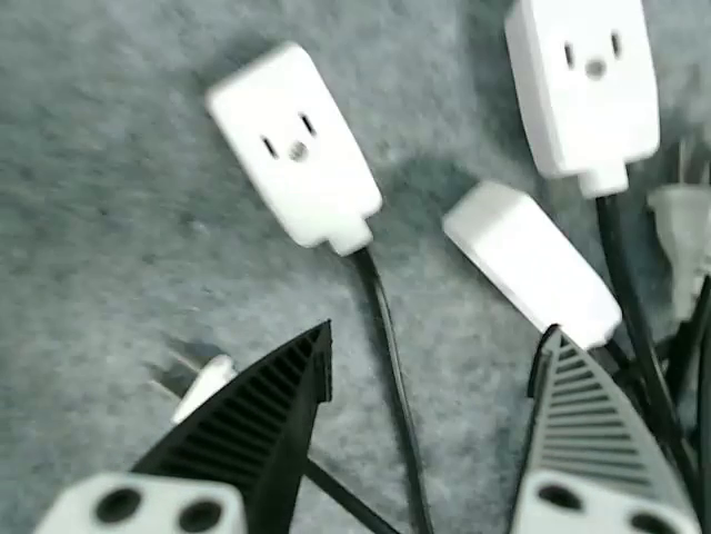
range to the plug at x=198, y=384: 16 cm.
the surface at x=667, y=36 or the surface at x=591, y=512 nearer camera: The surface at x=591, y=512.
the surface at x=667, y=147 depth estimate: 15 cm.
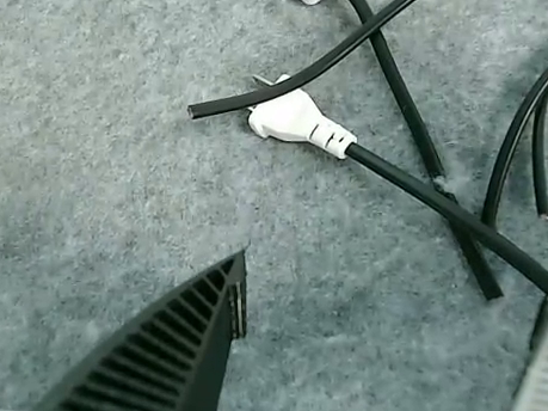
range to the loose plug at x=295, y=120: 19 cm.
the surface at x=455, y=148 or the surface at x=102, y=91 nearer camera: The surface at x=455, y=148.
the surface at x=530, y=259 depth estimate: 15 cm.
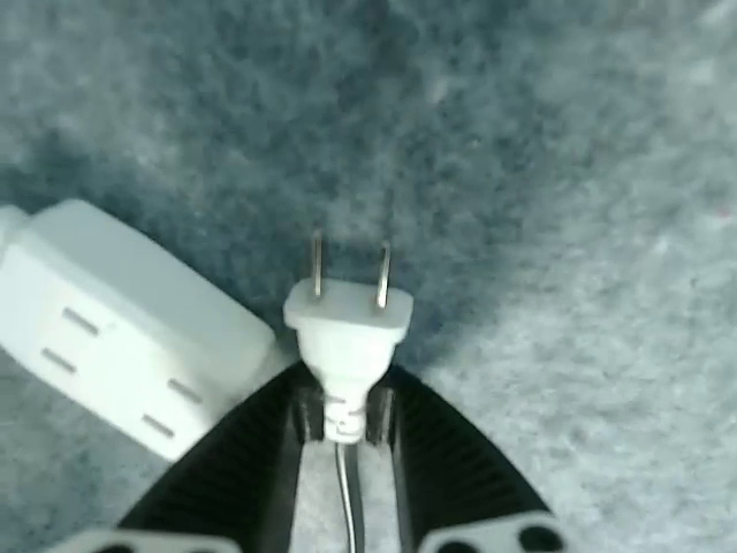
range to the surface at x=304, y=336: 10 cm.
the surface at x=12, y=520 or the surface at x=563, y=307 nearer camera: The surface at x=563, y=307.
the white outlet socket at x=116, y=328 depth estimate: 9 cm.
